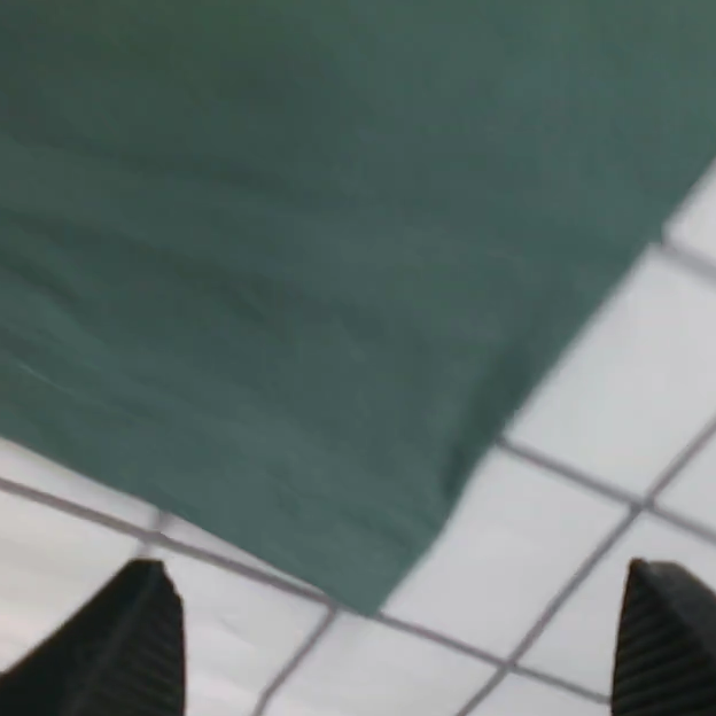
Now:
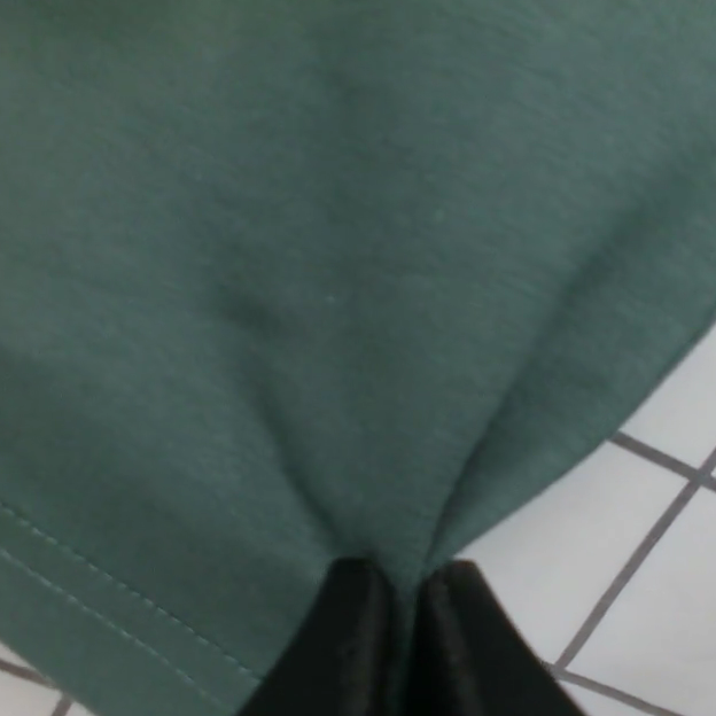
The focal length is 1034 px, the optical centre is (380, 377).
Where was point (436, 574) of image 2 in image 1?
on the gripper
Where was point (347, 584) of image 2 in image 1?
on the gripper
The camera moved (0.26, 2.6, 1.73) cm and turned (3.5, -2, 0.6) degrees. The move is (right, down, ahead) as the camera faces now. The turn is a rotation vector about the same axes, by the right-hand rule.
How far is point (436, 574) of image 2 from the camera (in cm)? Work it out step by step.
Same point in image 1: it moves with the camera, so can't triangulate
Depth ≈ 11.0 cm
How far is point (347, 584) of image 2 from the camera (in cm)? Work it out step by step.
Same point in image 1: it moves with the camera, so can't triangulate
Depth ≈ 10.6 cm
